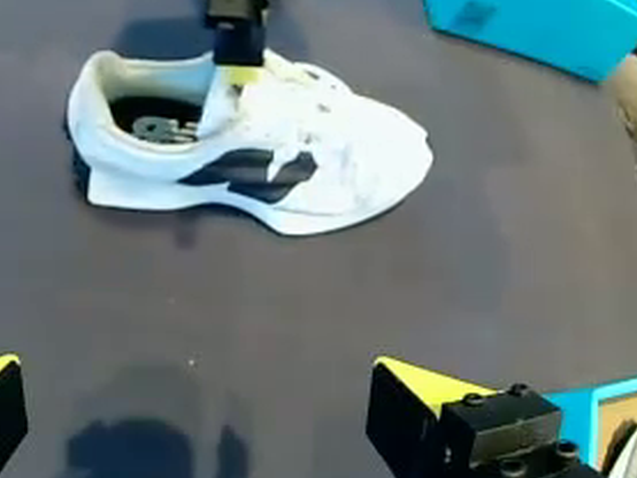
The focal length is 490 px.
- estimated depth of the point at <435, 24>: 52.4cm
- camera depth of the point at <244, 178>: 33.1cm
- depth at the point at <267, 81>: 32.0cm
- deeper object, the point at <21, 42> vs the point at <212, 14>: the point at <21, 42>
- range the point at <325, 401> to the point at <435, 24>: 42.7cm
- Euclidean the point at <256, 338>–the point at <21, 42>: 35.2cm
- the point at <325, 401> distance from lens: 36.1cm
